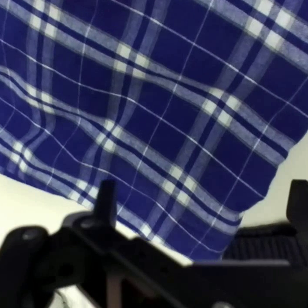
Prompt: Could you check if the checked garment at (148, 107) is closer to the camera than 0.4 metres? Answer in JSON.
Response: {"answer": true}

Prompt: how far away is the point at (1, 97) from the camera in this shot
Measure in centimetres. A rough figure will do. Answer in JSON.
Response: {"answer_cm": 30}

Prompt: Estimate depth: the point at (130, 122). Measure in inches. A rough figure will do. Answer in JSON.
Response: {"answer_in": 10}

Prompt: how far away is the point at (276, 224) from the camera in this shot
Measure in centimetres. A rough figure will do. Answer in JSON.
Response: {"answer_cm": 28}

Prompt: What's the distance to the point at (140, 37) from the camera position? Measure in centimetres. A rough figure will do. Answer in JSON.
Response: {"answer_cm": 22}

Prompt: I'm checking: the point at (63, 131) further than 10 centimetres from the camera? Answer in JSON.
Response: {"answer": true}

